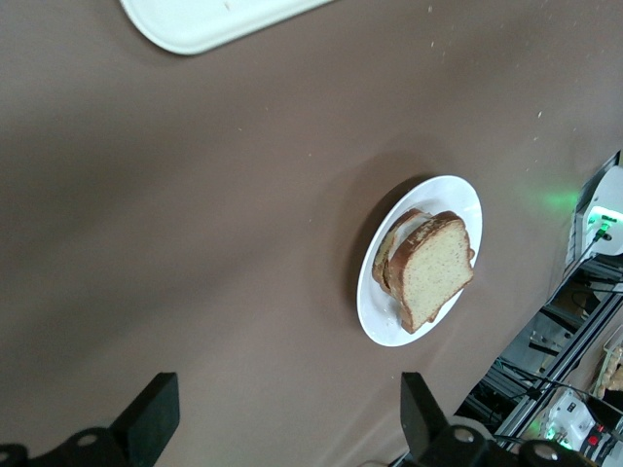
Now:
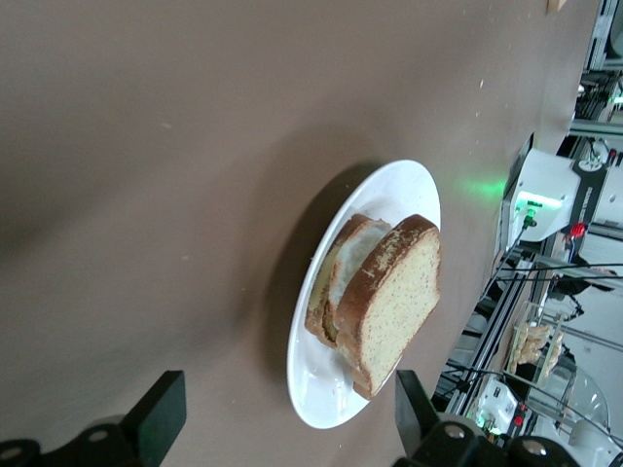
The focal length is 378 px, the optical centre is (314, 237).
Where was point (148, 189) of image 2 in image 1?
[299, 184]
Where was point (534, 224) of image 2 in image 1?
[609, 238]
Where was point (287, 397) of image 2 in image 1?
[356, 321]
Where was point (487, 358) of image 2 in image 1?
[564, 371]
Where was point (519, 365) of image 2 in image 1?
[608, 390]
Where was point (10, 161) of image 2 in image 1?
[254, 171]
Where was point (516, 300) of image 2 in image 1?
[608, 319]
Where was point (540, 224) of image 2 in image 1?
[615, 238]
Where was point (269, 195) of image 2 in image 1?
[356, 191]
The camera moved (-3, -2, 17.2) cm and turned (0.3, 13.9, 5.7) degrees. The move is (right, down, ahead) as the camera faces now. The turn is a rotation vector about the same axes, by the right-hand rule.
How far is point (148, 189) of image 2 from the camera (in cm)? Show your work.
Same point in image 1: (299, 184)
Lens distortion: small
With the camera's turn undone = (299, 184) rotated by (-0.3, -13.9, -5.7) degrees = (199, 190)
Parallax in x = 199 - 148 = 51 px
Pixels from centre = 199 - 314 = -115 px
Depth = (focal length * move right - pixels from centre * move ahead) / parallax = (378 * (-3) - (-115) * 17.2) / 51 = (-1134 - (-1978)) / 51 = 844 / 51 = 16.5 cm
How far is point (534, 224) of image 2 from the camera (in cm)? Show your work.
Same point in image 1: (609, 238)
Lens distortion: small
With the camera's turn undone = (609, 238) rotated by (-0.3, -13.9, -5.7) degrees = (482, 219)
Parallax in x = 482 - 534 = -52 px
Pixels from centre = 482 - 314 = 168 px
Depth = (focal length * move right - pixels from centre * move ahead) / parallax = (378 * (-3) - 168 * 17.2) / (-52) = (-1134 - 2889.6) / (-52) = -4023.6 / (-52) = 77.4 cm
